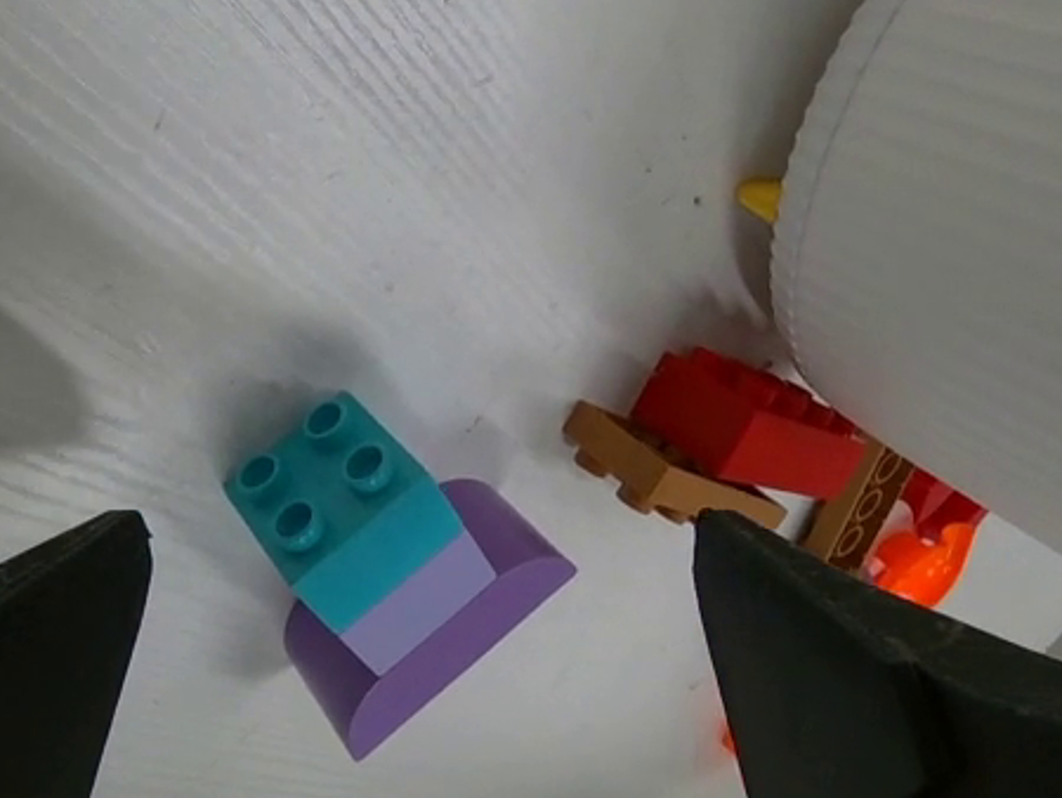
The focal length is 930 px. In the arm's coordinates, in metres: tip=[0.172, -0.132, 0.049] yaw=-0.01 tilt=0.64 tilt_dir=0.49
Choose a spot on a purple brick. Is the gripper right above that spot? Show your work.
Purple brick: at (456, 574)
Spot straight below the gripper: (345, 458)
Error right in the picture ≈ 0.017 m
Error up in the picture ≈ -0.030 m
Picture right, in the arm's axes = (cos(yaw), sin(yaw)) = (cos(-0.01), sin(-0.01)) = (1.000, -0.010)
Picture up, in the arm's axes = (-sin(yaw), cos(yaw)) = (0.010, 1.000)
Move = error right × picture right + error up × picture up = 0.017 × (1.000, -0.010) + (-0.030) × (0.010, 1.000) = (0.017, -0.030) m
Goal = tip + move = (0.172, -0.132) + (0.017, -0.030) = (0.189, -0.162) m
Distance to move = √(0.017² + (-0.030)²) = 0.034 m
Lined up (within 0.02 m)? 0.034 ≥ 0.02, so no
